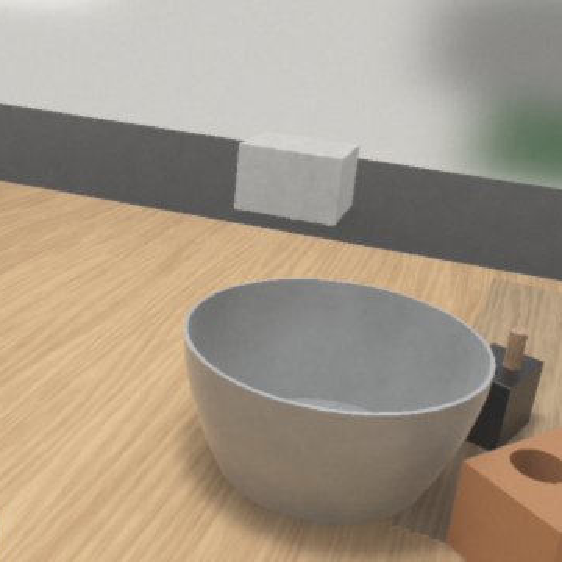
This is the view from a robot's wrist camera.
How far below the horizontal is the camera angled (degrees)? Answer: 21
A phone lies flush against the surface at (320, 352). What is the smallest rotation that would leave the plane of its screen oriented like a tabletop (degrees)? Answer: 71
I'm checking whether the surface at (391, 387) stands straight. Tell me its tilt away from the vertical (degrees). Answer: 22
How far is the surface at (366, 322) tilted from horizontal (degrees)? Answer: 78
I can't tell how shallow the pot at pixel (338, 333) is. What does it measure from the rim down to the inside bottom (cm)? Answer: 9
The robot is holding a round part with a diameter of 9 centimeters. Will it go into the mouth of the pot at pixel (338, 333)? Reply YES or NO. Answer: YES
